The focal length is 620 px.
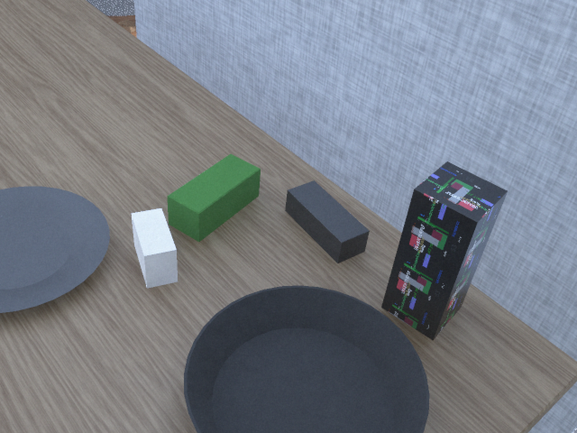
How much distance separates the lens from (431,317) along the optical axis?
695mm

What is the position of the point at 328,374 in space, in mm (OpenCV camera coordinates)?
(43, 168, 659)

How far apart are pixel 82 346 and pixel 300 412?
0.24 m

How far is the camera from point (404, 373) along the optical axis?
64.1 centimetres

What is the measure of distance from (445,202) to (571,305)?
48.2 centimetres

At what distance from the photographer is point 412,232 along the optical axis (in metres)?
0.65

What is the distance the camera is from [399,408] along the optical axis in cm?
62.6

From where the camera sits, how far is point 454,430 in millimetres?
625

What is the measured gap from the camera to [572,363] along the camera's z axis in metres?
0.70

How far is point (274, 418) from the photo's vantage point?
0.61 m

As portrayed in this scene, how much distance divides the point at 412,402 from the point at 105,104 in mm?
705

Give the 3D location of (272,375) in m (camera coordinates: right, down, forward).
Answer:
(-0.016, 0.167, 0.652)

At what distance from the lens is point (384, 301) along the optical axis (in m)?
0.73

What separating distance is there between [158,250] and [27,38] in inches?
27.60

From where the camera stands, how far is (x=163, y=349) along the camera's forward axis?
2.199ft

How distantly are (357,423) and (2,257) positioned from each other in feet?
1.51

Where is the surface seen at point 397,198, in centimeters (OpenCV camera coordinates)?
(20.7, -3.5, 117.6)
